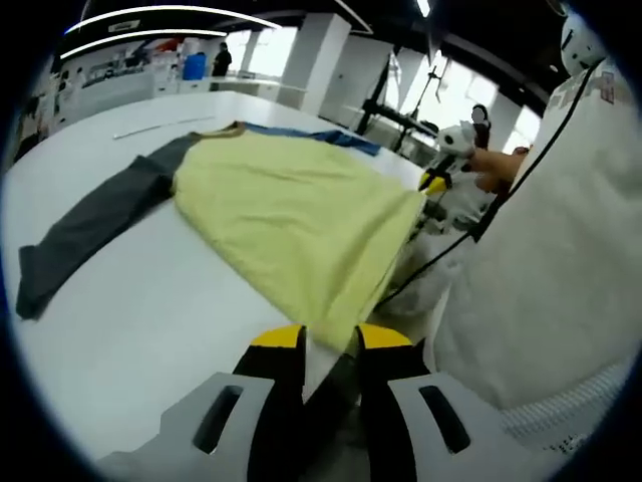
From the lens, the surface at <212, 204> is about 20.4 cm away.
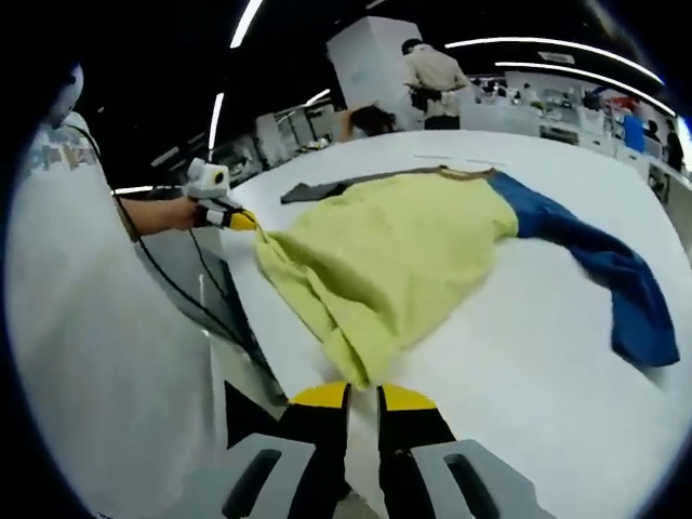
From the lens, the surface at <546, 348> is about 10.7 cm away.
